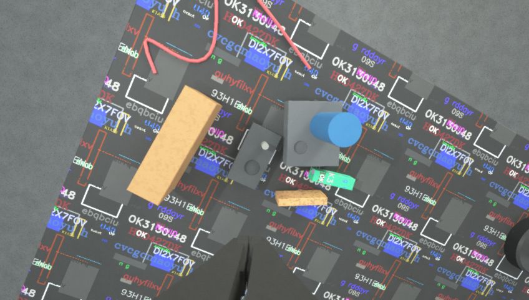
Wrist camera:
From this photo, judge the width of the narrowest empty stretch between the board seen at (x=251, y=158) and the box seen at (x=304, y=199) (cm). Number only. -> 2.9
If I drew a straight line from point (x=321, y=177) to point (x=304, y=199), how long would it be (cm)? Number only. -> 3.6
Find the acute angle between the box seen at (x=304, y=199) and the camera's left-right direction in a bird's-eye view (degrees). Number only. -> 0
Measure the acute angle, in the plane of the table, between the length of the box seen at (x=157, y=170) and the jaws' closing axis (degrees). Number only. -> 59
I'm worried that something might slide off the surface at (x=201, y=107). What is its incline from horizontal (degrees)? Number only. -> 0
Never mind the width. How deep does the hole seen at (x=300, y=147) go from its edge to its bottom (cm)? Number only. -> 0.3
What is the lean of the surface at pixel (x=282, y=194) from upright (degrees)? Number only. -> 0
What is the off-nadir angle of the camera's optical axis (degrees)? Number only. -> 10
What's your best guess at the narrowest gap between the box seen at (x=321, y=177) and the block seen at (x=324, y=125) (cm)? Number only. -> 0.7
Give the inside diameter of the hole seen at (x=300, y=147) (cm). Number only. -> 1.7
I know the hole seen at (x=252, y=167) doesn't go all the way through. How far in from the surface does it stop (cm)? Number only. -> 0.4
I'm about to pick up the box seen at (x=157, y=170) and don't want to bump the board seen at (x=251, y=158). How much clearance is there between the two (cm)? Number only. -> 4.4
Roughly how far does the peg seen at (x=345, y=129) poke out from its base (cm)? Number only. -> 6.5
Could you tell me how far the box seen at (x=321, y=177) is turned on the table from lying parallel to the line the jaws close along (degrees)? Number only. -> 14
